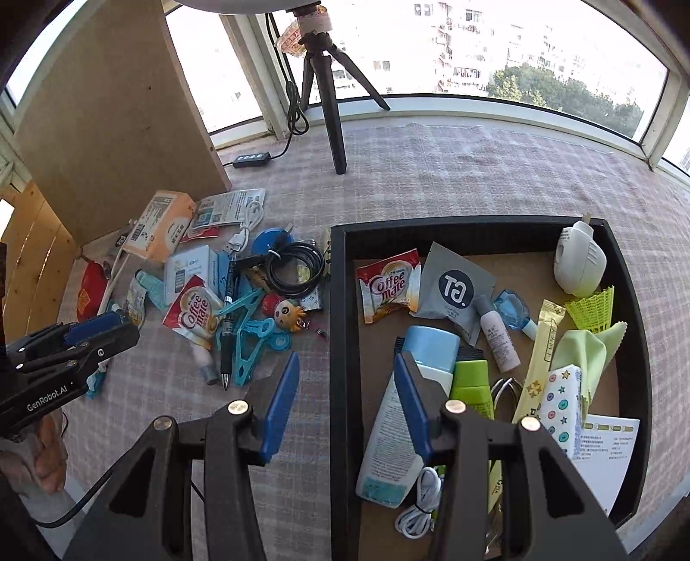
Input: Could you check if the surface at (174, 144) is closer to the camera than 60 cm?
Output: yes
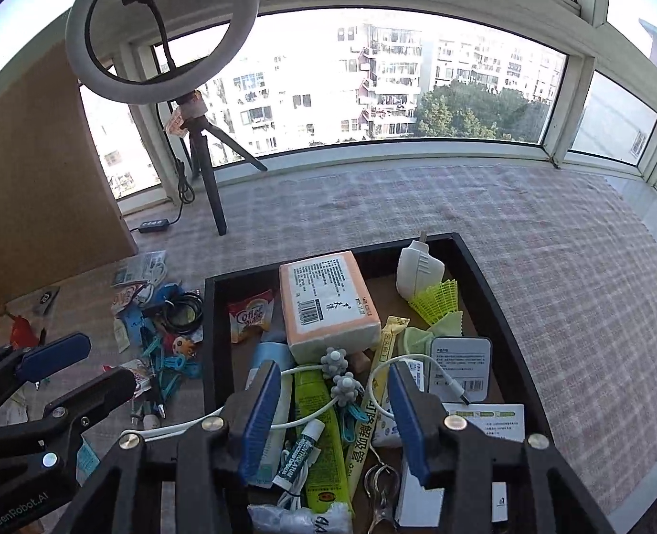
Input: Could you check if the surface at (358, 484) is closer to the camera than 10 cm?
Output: no
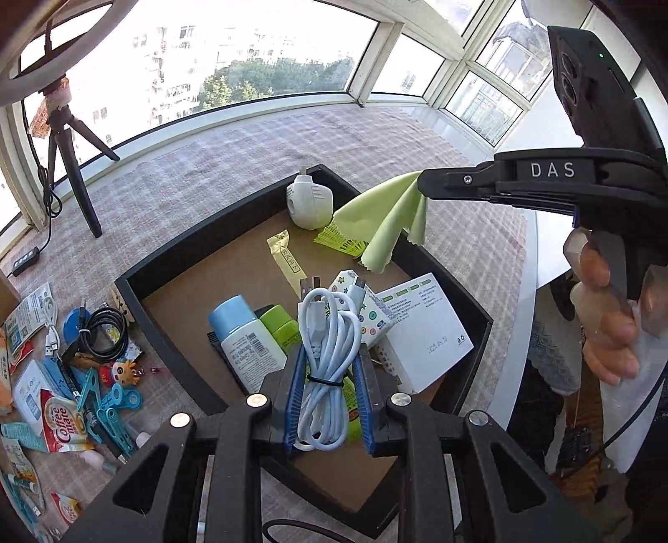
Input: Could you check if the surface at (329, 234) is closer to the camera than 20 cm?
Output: no
